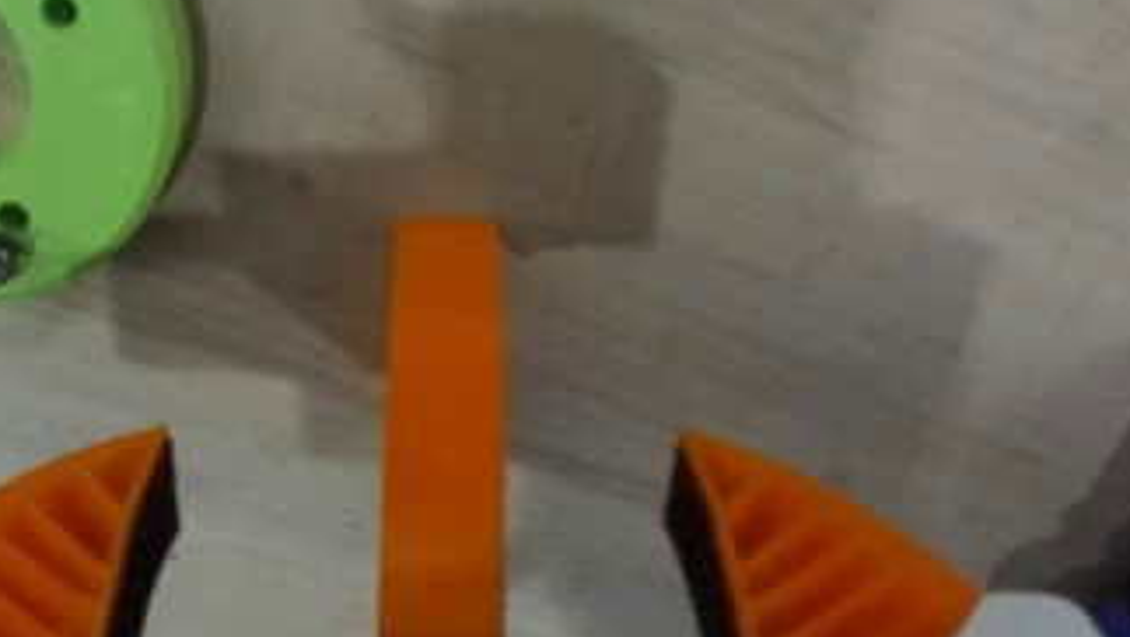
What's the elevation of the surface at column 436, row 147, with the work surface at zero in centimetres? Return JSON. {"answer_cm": 0.0}
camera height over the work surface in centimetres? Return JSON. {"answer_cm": 23.6}
